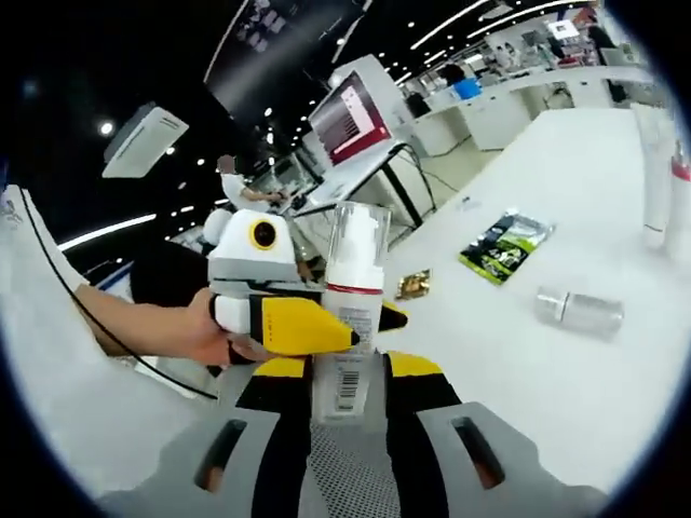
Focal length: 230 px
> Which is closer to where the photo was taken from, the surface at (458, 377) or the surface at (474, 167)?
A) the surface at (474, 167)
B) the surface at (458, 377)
B
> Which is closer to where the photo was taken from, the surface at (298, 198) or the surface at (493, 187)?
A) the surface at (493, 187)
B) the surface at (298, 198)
A
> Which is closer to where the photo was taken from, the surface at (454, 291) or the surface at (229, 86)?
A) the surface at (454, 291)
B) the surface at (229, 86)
A
